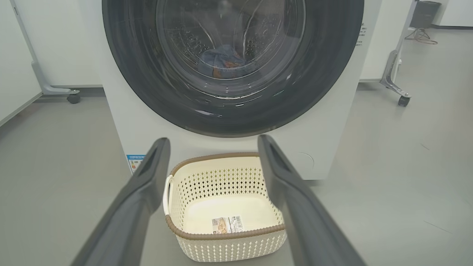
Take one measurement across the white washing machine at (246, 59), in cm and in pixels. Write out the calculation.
Physical size ≈ 55.6 cm
Edge pixels: (96, 59), (364, 59)
Size in pixels = 364 - 96 = 268 px
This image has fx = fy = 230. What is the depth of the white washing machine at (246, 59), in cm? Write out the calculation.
Distance = focal length · physical size / size in pixels = 230 · 55.6 / 268 = 47.7 cm
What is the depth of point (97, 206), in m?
0.573
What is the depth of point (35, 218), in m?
0.522
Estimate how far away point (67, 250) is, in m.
0.477
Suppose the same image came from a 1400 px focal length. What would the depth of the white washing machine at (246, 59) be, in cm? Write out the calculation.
Distance = focal length · physical size / size in pixels = 1400 · 55.6 / 268 = 290.4 cm
